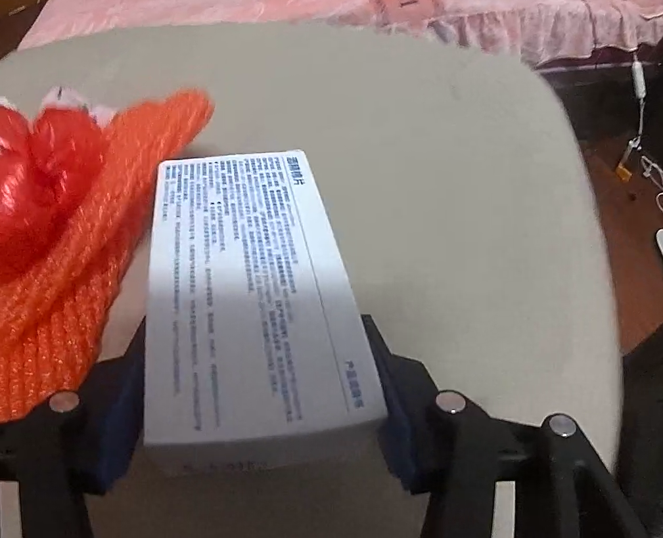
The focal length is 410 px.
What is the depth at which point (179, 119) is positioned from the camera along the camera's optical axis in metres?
0.14

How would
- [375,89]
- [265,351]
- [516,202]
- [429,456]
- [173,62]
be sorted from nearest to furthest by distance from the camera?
[429,456] → [265,351] → [516,202] → [375,89] → [173,62]

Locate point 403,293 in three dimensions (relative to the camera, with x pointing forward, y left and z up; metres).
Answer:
(0.155, -0.028, -0.010)

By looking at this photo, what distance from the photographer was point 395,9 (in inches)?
21.11

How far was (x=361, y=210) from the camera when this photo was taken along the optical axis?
0.581 feet

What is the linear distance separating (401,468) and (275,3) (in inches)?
23.60

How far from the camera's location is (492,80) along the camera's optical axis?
24.9cm

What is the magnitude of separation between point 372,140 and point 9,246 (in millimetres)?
174

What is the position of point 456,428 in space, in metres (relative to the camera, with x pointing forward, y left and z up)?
(0.075, -0.026, -0.032)

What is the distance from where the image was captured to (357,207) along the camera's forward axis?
0.582 ft

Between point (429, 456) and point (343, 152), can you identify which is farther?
point (343, 152)

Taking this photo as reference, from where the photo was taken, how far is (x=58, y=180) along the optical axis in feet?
0.37

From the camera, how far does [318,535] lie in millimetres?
105

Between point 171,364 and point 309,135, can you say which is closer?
point 171,364

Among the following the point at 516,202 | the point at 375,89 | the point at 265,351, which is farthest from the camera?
the point at 375,89

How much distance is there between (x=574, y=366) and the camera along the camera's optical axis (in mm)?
138

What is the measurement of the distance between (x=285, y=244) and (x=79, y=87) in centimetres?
25.5

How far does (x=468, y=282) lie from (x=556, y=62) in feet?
2.96

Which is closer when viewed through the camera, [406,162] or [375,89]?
[406,162]

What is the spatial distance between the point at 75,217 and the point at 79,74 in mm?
225

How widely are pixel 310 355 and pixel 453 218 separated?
0.11 meters

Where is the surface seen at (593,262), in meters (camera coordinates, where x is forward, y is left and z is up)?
(0.171, -0.132, -0.001)

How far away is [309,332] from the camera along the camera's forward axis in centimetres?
9.6
